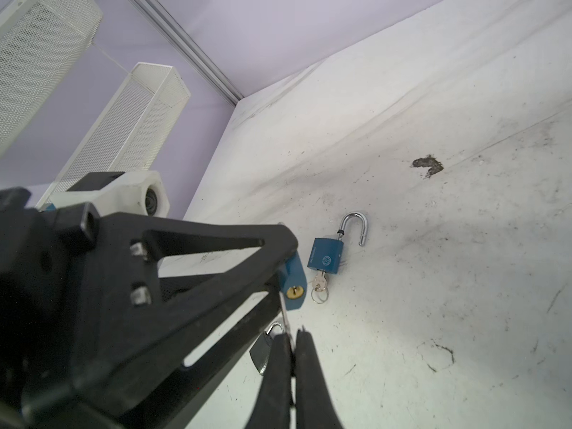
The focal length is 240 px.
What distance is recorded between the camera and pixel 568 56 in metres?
0.211

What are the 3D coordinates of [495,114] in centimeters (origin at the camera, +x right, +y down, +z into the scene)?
(20.8, -9.3, 23.2)

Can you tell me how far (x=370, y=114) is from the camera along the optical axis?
0.339 metres

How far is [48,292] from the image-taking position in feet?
0.222

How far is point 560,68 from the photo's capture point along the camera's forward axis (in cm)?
21.2

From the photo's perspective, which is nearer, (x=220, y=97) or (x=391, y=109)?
(x=391, y=109)

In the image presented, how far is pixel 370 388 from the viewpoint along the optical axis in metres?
0.204

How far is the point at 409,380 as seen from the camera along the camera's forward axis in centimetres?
19.0

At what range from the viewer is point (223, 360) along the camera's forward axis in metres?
0.099

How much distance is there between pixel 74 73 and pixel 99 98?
0.050m

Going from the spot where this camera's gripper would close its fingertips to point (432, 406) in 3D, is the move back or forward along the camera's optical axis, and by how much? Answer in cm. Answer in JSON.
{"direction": "forward", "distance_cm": 8.0}

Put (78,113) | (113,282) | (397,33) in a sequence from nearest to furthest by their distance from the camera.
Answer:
(113,282) < (397,33) < (78,113)

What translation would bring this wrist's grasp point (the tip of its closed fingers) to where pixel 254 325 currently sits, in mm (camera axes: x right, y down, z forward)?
(-15, -1, 15)

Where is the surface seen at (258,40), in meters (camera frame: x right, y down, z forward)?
(-0.063, -0.375, 0.546)

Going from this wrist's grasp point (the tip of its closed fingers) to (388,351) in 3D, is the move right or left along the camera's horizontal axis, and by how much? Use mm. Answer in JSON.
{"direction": "right", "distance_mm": 87}

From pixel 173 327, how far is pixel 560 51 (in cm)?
36.9

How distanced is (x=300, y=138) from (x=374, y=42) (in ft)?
0.658

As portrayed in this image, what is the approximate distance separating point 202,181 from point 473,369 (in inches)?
23.18

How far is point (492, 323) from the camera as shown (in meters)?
0.173

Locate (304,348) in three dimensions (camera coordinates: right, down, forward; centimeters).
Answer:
(0.6, 4.2, 8.2)

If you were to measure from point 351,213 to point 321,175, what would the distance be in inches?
3.52

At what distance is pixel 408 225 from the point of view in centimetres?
24.1

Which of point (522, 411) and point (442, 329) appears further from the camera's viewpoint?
point (442, 329)

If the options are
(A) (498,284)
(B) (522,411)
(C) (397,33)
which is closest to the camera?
(B) (522,411)

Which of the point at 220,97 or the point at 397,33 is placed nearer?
the point at 397,33

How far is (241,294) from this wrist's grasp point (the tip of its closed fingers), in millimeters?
28

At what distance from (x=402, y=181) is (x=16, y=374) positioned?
0.290 metres
